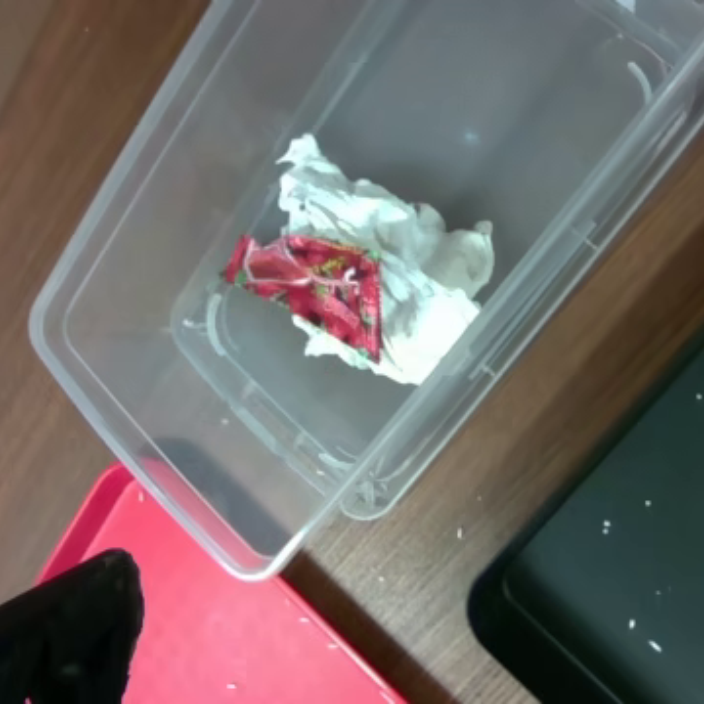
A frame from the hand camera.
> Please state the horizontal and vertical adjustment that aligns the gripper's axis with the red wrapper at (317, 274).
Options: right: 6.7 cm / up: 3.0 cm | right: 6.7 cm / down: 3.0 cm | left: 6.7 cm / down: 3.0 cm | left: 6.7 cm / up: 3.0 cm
left: 6.7 cm / down: 3.0 cm
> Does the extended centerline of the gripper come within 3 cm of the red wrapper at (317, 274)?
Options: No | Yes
No
